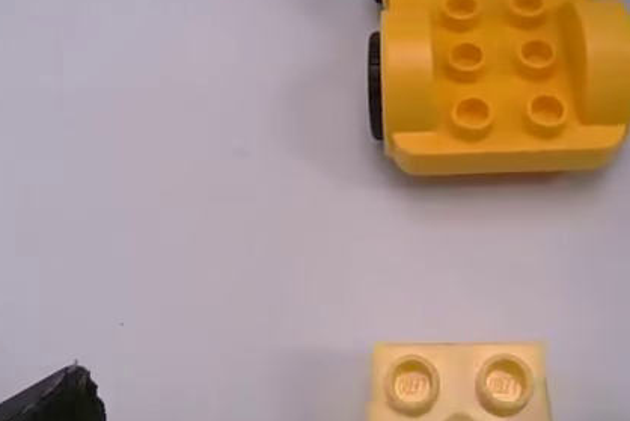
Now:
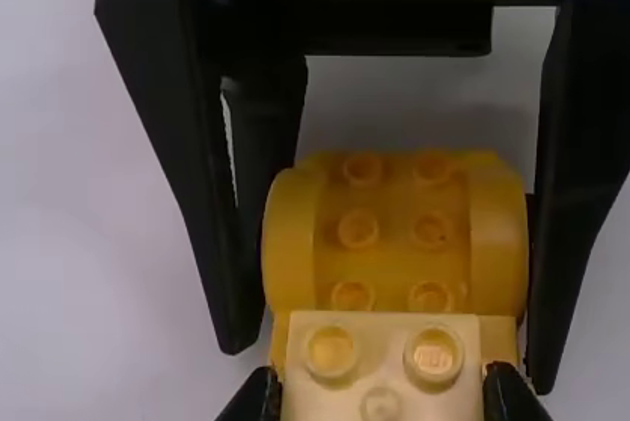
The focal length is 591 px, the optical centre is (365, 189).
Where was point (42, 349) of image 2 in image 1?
[160, 49]
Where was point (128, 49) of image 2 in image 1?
moved
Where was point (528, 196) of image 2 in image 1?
moved
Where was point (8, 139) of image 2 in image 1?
out of view
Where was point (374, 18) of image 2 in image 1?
out of view
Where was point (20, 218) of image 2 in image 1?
out of view
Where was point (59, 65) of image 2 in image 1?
out of view
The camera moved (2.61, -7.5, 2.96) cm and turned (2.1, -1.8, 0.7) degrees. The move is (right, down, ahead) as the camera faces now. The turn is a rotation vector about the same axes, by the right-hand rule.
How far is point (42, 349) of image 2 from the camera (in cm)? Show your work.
Same point in image 1: (160, 49)
Lens distortion: small
Corrected for the turn = (160, 49) rotated by (-2.1, 1.8, -0.7) degrees = (181, 75)
Parallax in y = 75 - 349 = -274 px
Pixels from centre = 75 - 189 = -114 px
Depth = (focal length * move down - pixels from centre * move ahead) / parallax = (591 * (-7.5) - (-114) * 2.96) / (-274) = (-4432.5 - (-337.44)) / (-274) = -4095.06 / (-274) = 14.9 cm
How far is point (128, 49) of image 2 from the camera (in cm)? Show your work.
Same point in image 1: it moved, so can't triangulate
Estimated depth ~ 10.7 cm
